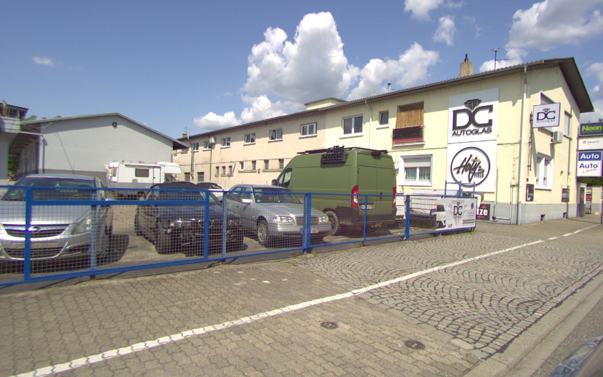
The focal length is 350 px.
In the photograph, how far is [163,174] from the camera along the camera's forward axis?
87.2 feet

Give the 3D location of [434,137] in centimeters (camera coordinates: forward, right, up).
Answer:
(2004, 757, 279)

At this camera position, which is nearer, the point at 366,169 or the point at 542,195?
the point at 366,169

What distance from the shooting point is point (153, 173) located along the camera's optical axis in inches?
1026

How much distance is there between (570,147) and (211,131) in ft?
104

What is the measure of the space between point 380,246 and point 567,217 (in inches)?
760

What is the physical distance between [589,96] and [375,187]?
2112cm

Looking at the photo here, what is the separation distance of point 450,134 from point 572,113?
30.9 ft

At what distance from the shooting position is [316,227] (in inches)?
326

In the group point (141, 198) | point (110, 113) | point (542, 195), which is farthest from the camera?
point (110, 113)

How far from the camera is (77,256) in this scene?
5.18m

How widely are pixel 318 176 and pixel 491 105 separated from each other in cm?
1193

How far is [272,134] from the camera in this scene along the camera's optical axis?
122ft

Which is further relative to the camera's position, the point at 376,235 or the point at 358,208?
the point at 376,235

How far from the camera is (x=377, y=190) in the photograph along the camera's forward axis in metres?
10.4

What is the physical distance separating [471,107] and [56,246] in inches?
750

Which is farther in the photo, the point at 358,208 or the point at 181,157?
the point at 181,157

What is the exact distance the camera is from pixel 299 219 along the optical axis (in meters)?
7.86

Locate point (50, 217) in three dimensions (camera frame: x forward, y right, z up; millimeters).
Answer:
(4919, -3632, -408)

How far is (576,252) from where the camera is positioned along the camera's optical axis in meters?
9.25

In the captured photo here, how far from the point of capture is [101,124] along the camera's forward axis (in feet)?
98.4

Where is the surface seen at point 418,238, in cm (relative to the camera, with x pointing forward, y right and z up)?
(1019, 341, -140)

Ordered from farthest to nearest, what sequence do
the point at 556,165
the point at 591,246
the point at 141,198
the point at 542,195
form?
the point at 556,165 > the point at 542,195 > the point at 591,246 > the point at 141,198
